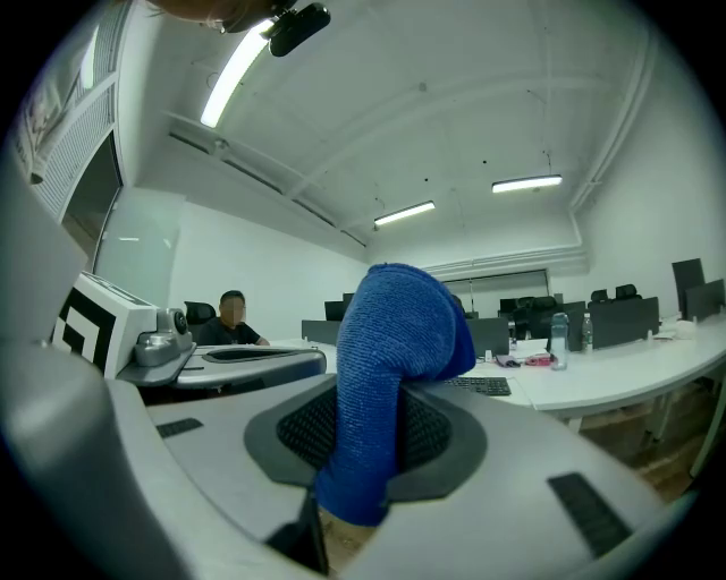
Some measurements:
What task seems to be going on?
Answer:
Handling a blue cloth with a gripper
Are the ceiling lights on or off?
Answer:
The ceiling lights are on.
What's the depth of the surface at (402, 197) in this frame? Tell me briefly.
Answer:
From the lens, the surface at (402, 197) is about 3.26 meters away.
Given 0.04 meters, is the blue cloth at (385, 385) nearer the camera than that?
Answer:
No.
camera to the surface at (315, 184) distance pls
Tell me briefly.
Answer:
Along the camera's viewing axis, the surface at (315, 184) is 2.48 meters out.
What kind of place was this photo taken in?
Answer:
It is an office with white walls, long white desks and computer monitors.
